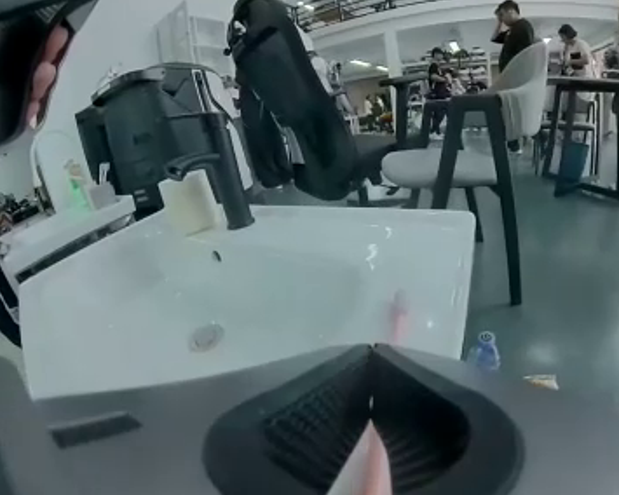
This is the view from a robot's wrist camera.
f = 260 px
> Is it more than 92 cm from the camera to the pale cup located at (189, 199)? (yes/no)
No.
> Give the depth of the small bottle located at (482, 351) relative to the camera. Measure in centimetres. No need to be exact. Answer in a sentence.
Along the camera's viewing axis, the small bottle located at (482, 351) is 43 cm out.
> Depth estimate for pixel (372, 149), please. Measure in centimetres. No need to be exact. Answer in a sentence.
In camera coordinates, pixel (372, 149) has a depth of 94 cm.
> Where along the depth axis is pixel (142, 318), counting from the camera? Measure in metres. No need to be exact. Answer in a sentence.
Looking through the camera, pixel (142, 318) is about 0.47 m away.
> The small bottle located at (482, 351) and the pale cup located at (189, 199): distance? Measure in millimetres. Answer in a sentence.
The real-world distance between the small bottle located at (482, 351) and the pale cup located at (189, 199) is approximately 604 mm.
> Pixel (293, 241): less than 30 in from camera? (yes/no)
Yes.
